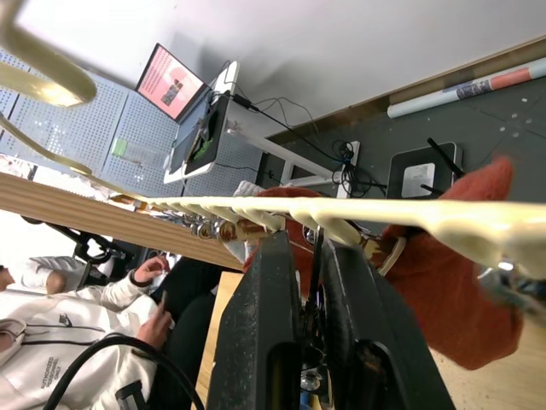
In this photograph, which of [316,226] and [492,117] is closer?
[316,226]

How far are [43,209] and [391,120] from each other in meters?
1.261

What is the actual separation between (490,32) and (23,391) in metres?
1.584

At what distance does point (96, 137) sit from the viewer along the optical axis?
5.197 feet

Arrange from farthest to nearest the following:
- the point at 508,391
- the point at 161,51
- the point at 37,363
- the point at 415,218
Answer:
the point at 161,51 → the point at 37,363 → the point at 508,391 → the point at 415,218

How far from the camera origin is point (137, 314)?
3.487 feet

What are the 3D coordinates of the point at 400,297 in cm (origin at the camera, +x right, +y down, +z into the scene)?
(2.7, 2.0, 6.9)

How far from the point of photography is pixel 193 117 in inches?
54.47

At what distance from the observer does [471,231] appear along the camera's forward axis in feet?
0.199

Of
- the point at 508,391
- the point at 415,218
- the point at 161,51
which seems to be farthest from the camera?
the point at 161,51

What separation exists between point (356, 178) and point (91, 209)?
42.20 inches

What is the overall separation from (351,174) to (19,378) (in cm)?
122.7

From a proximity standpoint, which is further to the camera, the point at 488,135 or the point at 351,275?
the point at 488,135

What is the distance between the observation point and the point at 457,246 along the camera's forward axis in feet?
0.211

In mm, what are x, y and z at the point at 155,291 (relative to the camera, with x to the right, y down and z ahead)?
(-401, 300, 1133)

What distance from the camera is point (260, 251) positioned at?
3.18 inches

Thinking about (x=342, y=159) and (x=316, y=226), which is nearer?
(x=316, y=226)

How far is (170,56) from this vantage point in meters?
1.239

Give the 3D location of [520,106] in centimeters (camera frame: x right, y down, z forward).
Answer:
(72.7, -28.6, 96.4)

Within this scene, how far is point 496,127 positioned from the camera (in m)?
1.003

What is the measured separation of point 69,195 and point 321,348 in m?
0.466

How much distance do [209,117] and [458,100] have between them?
85.9 cm

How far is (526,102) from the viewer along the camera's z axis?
0.952 metres
